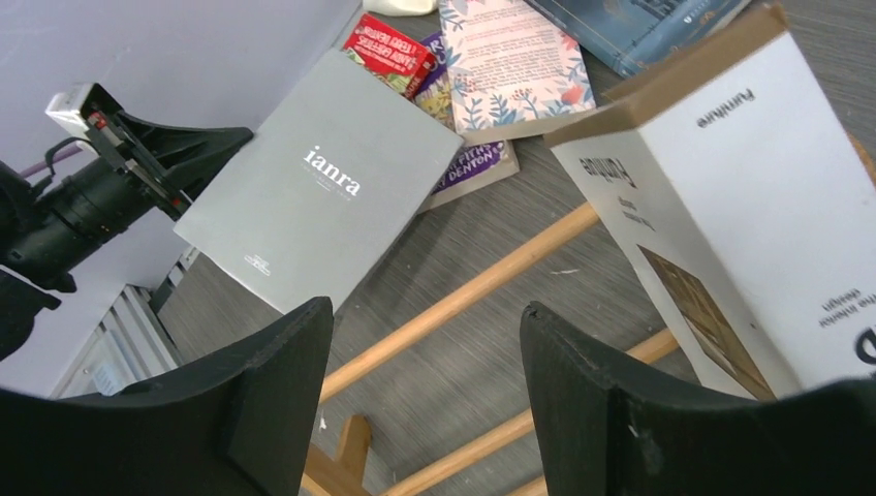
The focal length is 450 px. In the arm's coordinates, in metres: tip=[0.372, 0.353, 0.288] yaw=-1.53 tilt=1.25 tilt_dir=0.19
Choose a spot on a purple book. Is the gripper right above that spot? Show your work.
Purple book: at (485, 164)
Going straight down, the gripper lands at: (559, 370)
Error right in the image ≈ -0.046 m
Error up in the image ≈ 0.191 m
Image right, in the arm's axes = (cos(yaw), sin(yaw)) = (cos(-1.53), sin(-1.53)) = (0.041, -0.999)
Image up, in the arm's axes = (-sin(yaw), cos(yaw)) = (0.999, 0.041)
Move = error right * image right + error up * image up = -0.046 * (0.041, -0.999) + 0.191 * (0.999, 0.041) = (0.189, 0.054) m
Goal = tip + move = (0.372, 0.353) + (0.189, 0.054) = (0.561, 0.407) m
Distance to move = sqrt(0.189^2 + 0.054^2) = 0.197 m
Lined up (within 0.02 m)? 0.197 >= 0.02, so no
